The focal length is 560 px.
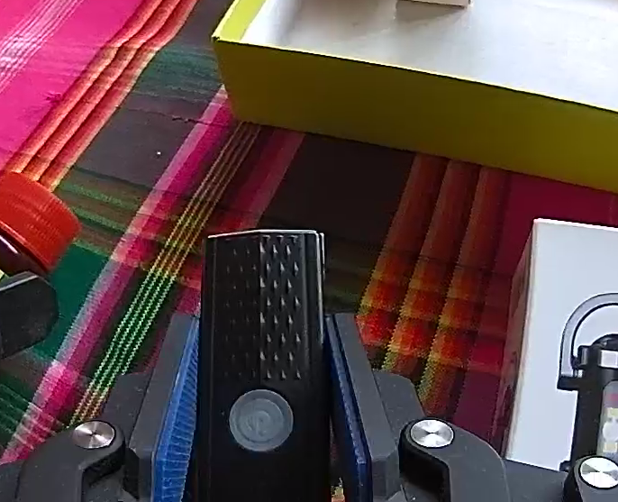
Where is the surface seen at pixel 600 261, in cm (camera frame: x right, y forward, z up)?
(6.2, 10.7, -0.4)

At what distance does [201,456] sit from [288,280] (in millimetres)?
41

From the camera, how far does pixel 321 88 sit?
156mm

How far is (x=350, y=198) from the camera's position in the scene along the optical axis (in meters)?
0.162

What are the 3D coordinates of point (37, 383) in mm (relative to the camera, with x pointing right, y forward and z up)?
(-76, 143, -40)

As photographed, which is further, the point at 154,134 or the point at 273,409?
the point at 154,134

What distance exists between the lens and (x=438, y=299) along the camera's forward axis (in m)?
0.142

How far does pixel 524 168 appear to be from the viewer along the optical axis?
0.153m

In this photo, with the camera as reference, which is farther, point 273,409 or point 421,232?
point 421,232

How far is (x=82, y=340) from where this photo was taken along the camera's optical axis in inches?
5.84

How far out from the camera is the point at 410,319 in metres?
0.140

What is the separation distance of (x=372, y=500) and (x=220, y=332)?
5.2cm

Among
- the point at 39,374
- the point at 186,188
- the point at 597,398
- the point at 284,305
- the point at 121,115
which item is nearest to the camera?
the point at 597,398

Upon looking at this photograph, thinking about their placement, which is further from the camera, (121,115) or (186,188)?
(121,115)

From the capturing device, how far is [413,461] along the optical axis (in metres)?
0.081

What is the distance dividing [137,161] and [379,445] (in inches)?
5.29

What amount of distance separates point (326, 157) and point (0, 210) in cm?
9.7

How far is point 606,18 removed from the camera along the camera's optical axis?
0.186m

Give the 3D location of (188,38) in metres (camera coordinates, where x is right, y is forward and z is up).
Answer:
(-0.049, 0.214, 0.087)

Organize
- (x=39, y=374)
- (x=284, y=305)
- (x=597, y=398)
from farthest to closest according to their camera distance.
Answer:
(x=39, y=374), (x=284, y=305), (x=597, y=398)

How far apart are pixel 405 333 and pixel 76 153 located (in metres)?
0.131

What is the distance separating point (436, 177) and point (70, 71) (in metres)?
0.158

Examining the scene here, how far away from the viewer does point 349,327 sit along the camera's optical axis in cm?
11.5
